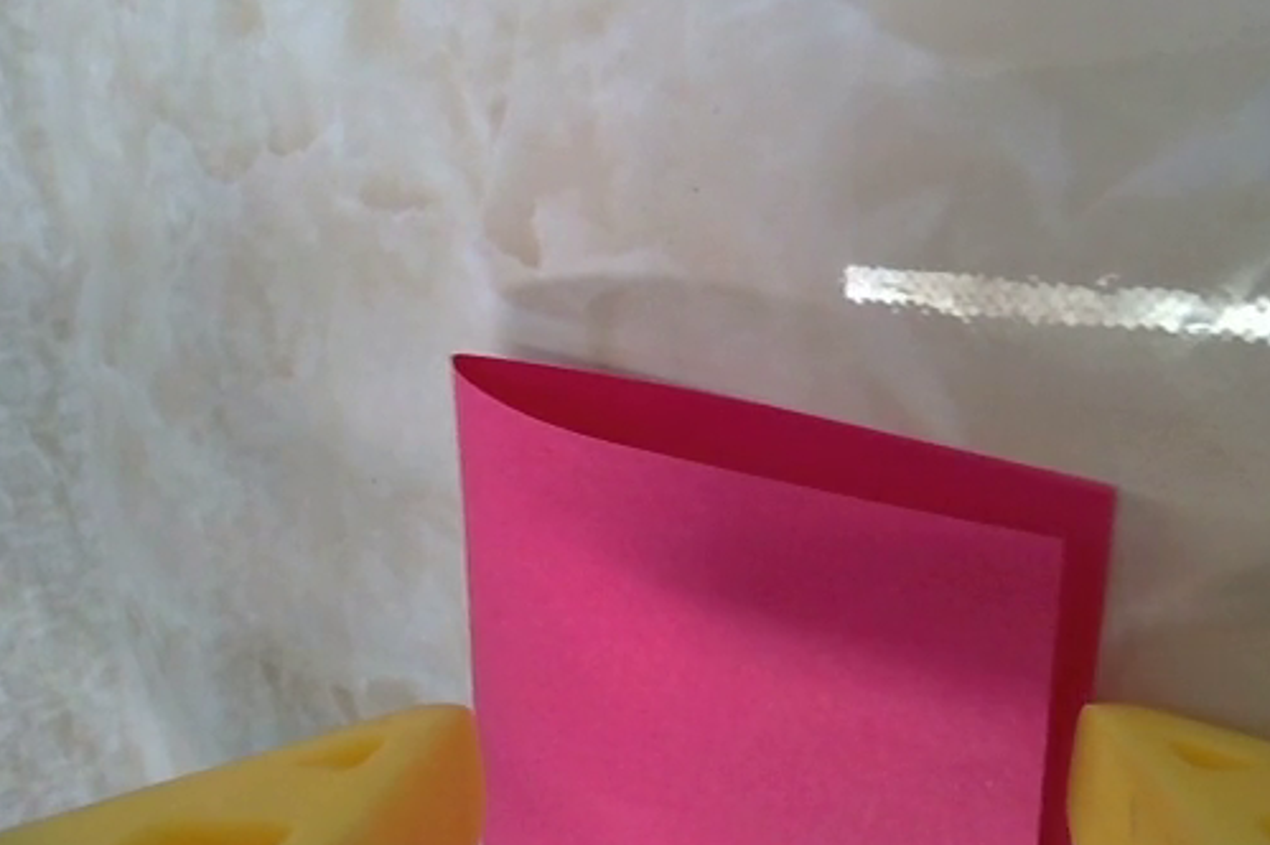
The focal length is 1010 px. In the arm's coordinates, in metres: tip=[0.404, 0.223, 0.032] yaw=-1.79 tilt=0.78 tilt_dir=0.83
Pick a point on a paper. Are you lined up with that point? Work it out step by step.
Paper: pixel (757, 696)
Spot straight below the gripper: (858, 708)
Offset right in the image ~ -0.014 m
Offset up in the image ~ -0.002 m
Image right, in the arm's axes = (cos(yaw), sin(yaw)) = (cos(-1.79), sin(-1.79)) = (-0.217, -0.976)
Image up, in the arm's axes = (-sin(yaw), cos(yaw)) = (0.976, -0.217)
Move = offset right * image right + offset up * image up = -0.014 * (-0.217, -0.976) + (-0.002) * (0.976, -0.217) = (0.001, 0.014) m
Target = tip + move = (0.404, 0.223) + (0.001, 0.014) = (0.405, 0.237) m
Distance to move = sqrt(0.001**2 + 0.014**2) = 0.014 m
Lined up (within 0.02 m)? 0.014 < 0.02, so yes
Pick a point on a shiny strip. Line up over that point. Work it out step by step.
Shiny strip: pixel (1179, 311)
Spot straight below the gripper: (858, 708)
Offset right in the image ~ 0.029 m
Offset up in the image ~ 0.041 m
Image right, in the arm's axes = (cos(yaw), sin(yaw)) = (cos(-1.79), sin(-1.79)) = (-0.217, -0.976)
Image up, in the arm's axes = (-sin(yaw), cos(yaw)) = (0.976, -0.217)
Move = offset right * image right + offset up * image up = 0.029 * (-0.217, -0.976) + 0.041 * (0.976, -0.217) = (0.034, -0.037) m
Target = tip + move = (0.404, 0.223) + (0.034, -0.037) = (0.438, 0.186) m
Distance to move = sqrt(0.034**2 + (-0.037)**2) = 0.050 m
Lined up already (within 0.02 m)? 0.050 >= 0.02, so no
